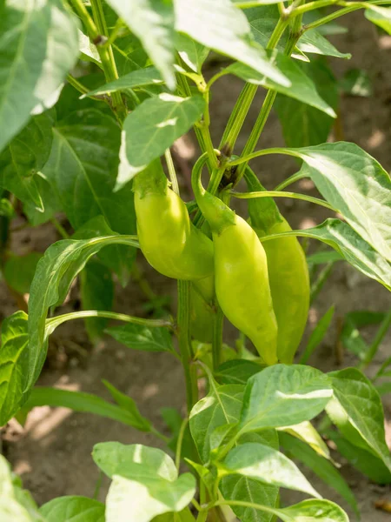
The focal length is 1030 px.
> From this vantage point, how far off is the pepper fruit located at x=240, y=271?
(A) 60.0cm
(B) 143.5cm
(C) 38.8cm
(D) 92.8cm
A
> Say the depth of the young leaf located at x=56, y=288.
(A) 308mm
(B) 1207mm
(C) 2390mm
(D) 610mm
D
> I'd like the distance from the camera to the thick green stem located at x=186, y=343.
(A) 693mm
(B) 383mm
A
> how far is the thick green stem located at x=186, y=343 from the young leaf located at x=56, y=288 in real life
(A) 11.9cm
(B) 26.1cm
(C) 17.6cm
A
